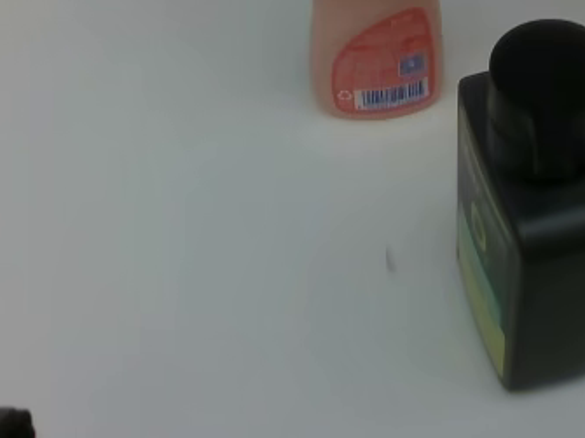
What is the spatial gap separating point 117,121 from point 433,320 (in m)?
0.165

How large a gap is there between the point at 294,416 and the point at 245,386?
2.2cm

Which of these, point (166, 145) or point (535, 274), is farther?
point (166, 145)

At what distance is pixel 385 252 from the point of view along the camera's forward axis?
0.416 metres

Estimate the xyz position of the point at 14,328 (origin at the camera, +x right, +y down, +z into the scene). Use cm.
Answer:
(-10.5, 4.2, 41.3)

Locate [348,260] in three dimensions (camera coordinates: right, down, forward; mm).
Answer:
(22, 16, 416)

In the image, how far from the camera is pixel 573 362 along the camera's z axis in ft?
1.169

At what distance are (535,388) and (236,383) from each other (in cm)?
10.7

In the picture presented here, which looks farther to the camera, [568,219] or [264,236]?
[264,236]

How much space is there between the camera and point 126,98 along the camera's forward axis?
0.470 meters

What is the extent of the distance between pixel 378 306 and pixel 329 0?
0.117 meters

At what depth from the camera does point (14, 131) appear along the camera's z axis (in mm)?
465

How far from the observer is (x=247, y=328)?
404 millimetres

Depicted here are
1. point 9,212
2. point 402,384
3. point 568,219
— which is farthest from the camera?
point 9,212

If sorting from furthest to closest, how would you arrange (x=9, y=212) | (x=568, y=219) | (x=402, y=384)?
(x=9, y=212)
(x=402, y=384)
(x=568, y=219)

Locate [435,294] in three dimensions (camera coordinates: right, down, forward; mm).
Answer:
(55, 29, 404)

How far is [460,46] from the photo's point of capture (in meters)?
0.471

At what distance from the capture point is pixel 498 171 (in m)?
0.298

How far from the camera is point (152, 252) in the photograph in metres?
0.426

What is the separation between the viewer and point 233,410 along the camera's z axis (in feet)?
1.267

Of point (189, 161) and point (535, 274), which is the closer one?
point (535, 274)

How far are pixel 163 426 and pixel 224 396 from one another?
0.024m

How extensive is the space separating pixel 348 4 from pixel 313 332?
12.4 cm
